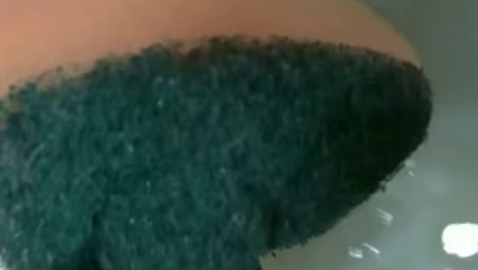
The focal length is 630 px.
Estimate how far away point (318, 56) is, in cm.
7.2
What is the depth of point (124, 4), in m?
0.073
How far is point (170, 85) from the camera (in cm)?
6.7
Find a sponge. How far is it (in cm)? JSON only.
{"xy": [157, 164], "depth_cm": 6.8}
